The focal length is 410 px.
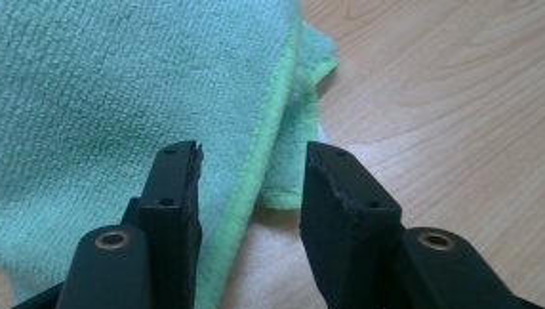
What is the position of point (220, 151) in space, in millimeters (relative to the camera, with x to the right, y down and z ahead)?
(-17, -1, 131)

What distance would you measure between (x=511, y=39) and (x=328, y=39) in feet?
0.305

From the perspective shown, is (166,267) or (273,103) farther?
(273,103)

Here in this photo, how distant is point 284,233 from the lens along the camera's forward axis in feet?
0.501

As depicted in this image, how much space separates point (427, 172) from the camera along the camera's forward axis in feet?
0.567

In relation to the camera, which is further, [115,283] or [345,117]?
[345,117]

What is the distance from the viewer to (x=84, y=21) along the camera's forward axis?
110 millimetres

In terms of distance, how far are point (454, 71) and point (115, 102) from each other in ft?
0.515

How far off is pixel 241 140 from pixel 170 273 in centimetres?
6.3

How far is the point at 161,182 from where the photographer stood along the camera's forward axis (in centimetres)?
8.5

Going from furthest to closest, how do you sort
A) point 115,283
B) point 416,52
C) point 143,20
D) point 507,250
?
point 416,52 → point 507,250 → point 143,20 → point 115,283

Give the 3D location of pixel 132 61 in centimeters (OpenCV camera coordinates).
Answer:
(-4.0, -2.7, 11.6)

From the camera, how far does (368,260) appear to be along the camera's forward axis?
8.0 cm

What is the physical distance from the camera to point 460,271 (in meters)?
0.069

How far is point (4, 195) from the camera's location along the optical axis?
0.101 metres

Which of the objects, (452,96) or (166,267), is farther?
(452,96)

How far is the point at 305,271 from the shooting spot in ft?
0.481

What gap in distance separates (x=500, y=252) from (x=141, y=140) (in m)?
0.133

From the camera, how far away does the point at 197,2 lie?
0.460 ft

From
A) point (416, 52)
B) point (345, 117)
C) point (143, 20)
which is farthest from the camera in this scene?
point (416, 52)

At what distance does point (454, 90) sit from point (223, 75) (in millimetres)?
114

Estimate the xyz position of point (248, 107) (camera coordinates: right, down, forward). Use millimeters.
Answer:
(-8, -15, 138)

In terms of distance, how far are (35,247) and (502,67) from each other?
0.683 ft
